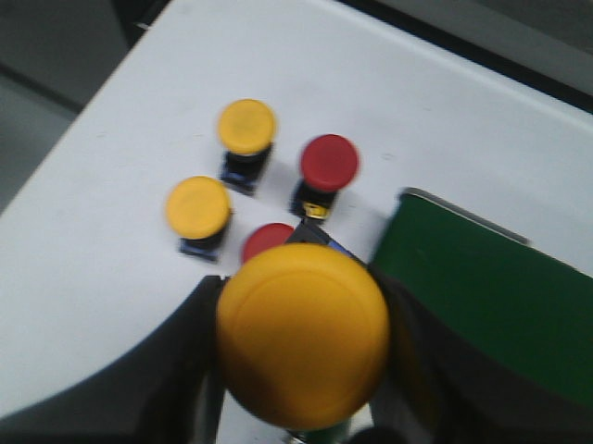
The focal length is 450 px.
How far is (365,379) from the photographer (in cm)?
9.7

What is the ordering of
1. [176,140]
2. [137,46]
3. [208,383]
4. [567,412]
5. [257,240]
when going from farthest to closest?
1. [137,46]
2. [176,140]
3. [257,240]
4. [208,383]
5. [567,412]

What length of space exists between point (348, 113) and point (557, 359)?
22.5cm

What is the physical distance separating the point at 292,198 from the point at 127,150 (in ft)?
0.442

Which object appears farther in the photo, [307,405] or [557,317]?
[557,317]

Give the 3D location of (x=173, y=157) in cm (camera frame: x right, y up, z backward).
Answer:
(-9.5, 3.4, -34.9)

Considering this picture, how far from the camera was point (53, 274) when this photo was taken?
31.5 cm

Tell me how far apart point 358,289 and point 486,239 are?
19.8 centimetres

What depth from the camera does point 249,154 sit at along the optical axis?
289mm

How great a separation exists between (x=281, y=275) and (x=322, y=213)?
0.209 meters

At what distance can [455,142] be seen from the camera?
1.218 ft

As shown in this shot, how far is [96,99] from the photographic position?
36.0 cm

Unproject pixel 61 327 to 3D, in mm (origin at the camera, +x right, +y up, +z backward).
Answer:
(-156, -84, -304)

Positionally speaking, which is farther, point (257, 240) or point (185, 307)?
point (257, 240)

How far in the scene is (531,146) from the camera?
37.5cm

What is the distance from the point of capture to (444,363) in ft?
0.256

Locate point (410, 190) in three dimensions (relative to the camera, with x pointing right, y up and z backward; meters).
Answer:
(0.070, 0.007, -0.280)

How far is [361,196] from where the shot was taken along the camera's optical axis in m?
0.351

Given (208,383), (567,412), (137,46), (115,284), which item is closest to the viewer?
(567,412)

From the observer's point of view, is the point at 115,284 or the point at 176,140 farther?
the point at 176,140

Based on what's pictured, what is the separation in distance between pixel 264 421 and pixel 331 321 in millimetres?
26

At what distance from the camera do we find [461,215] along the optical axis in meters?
0.274

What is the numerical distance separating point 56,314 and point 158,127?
153 millimetres
